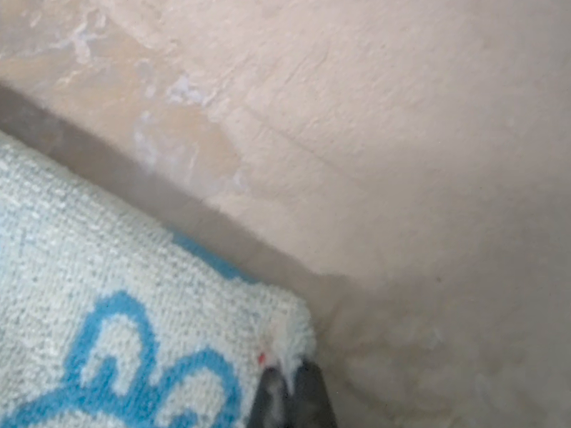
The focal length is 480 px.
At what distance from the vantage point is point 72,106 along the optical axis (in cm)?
11.8

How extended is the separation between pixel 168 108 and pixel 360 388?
0.238ft

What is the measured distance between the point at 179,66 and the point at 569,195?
92mm

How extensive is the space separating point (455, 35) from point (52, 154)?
3.94 inches

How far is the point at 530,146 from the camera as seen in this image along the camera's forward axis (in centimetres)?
10.4

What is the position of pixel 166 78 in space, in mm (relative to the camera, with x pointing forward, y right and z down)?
(115, -29, -32)

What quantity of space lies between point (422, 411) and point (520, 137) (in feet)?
0.189

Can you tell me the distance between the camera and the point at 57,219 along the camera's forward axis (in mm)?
109

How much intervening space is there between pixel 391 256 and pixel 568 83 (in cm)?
5.3

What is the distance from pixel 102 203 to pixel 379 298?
0.064 m

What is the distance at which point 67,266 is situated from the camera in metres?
0.109

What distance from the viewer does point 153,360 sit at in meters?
0.107

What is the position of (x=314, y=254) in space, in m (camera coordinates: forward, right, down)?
(0.110, 0.007, 0.007)

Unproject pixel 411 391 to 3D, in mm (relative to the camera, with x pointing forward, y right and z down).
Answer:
(107, 26, 33)

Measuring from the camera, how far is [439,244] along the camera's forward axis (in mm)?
106

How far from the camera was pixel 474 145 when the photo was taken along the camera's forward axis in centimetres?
10.5

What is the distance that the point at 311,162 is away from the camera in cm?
11.0

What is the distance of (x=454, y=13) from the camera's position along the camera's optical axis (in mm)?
106
